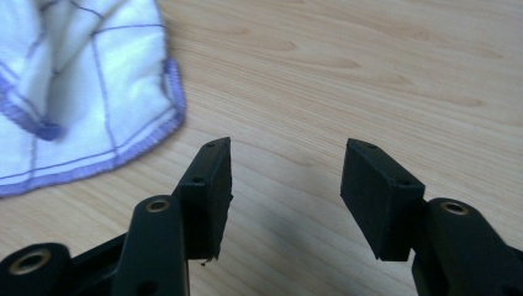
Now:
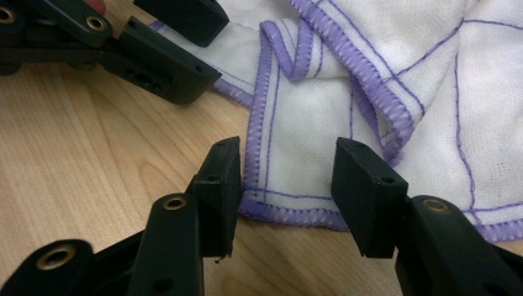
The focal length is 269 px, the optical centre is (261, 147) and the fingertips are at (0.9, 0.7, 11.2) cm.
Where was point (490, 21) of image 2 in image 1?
[118, 26]
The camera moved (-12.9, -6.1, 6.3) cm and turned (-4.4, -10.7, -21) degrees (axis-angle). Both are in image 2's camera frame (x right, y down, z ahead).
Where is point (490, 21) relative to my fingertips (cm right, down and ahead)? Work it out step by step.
Same point in image 1: (118, 26)
Lens distortion: small
Corrected for the turn = (118, 26) rotated by (4.4, 10.7, 21) degrees = (225, -25)
Parallax in x = 225 - 490 = -265 px
Pixels from centre = 225 - 261 = -36 px
Depth = (focal length * move right - pixels from centre * move ahead) / parallax = (269 * (-12.9) - (-36) * 6.3) / (-265) = (-3470.1 - (-226.8)) / (-265) = -3243.3 / (-265) = 12.2 cm
Right of the camera = (x - centre x) * depth / focal length = (490 - 261) * 12.2 / 269 = 10.4 cm
Down from the camera = (y - centre y) * depth / focal length = (21 - 147) * 12.2 / 269 = -5.7 cm
From the fingertips = (right, down, depth) - fingertips = (10.4, -5.7, 12.2) - (0.9, 0.7, 11.2) = (9.5, -6.4, 1.0) cm
Between the fingers? no
